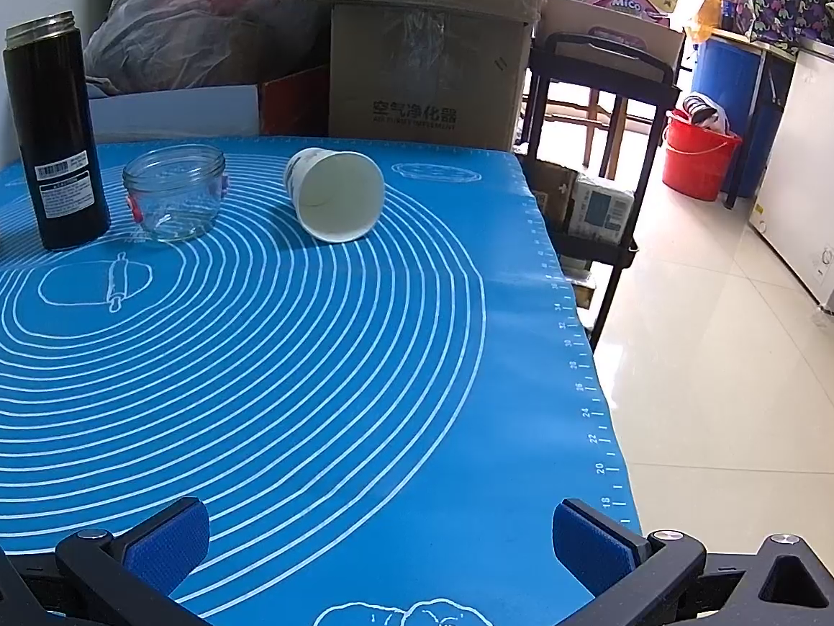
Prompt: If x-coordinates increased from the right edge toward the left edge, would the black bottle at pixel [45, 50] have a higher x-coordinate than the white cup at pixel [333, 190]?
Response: yes

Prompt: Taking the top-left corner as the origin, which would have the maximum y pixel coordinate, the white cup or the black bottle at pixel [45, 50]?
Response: the white cup

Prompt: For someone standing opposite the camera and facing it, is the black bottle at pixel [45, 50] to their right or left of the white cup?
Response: right

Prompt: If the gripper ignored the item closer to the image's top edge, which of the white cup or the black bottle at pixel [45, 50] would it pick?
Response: the white cup

